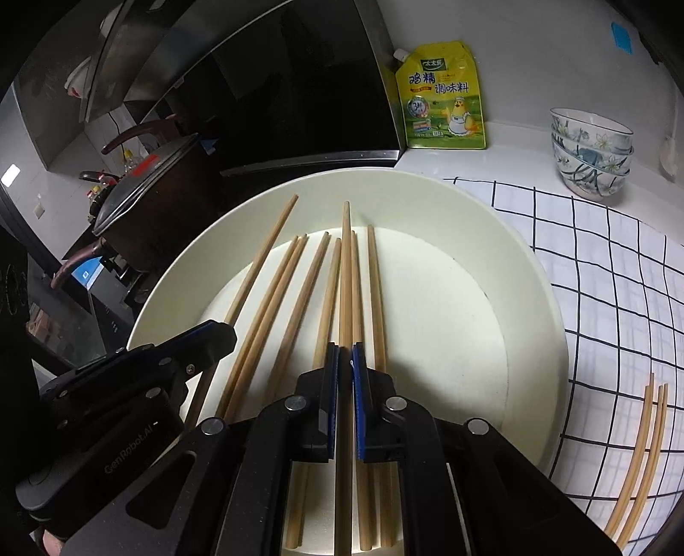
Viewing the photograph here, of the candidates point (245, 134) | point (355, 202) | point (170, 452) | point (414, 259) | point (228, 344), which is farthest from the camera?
point (245, 134)

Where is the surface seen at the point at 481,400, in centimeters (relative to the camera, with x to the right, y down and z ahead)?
(7.8, 6.2, 12.5)

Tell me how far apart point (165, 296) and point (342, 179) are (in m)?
0.191

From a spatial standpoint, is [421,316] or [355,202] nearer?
[421,316]

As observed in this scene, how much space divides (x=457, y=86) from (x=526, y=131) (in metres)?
0.124

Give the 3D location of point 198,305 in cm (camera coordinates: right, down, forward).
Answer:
(-14.4, 1.4, 23.3)

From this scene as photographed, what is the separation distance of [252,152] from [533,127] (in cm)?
54.3

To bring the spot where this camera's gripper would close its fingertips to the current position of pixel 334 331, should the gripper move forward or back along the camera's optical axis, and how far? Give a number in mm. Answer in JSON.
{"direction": "forward", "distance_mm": 53}

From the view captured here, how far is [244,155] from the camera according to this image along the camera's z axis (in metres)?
0.512

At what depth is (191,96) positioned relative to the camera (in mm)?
398

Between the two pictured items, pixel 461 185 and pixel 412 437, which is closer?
pixel 412 437

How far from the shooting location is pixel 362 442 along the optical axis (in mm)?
67

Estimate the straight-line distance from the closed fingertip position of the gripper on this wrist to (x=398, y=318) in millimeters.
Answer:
60

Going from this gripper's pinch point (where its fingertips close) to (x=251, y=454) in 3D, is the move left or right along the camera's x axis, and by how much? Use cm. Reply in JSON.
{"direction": "left", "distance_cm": 2.5}

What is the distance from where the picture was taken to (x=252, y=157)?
1.664 feet

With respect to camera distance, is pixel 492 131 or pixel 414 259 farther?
pixel 492 131

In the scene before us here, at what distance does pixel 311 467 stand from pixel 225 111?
608 millimetres

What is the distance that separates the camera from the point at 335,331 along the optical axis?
0.598ft

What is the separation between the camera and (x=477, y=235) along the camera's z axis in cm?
14.7

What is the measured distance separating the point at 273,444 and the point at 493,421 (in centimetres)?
12.1

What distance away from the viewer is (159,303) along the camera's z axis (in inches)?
7.73

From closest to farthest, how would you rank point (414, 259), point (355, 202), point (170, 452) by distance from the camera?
point (170, 452) < point (414, 259) < point (355, 202)

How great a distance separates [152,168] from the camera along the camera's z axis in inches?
7.96

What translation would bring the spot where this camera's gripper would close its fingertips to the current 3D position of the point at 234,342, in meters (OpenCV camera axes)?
(-0.064, -0.007, 0.013)

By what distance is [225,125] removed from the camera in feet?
1.471

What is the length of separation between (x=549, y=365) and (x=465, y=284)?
0.098 meters

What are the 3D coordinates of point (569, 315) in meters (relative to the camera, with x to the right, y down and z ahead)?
(0.178, 0.019, 0.150)
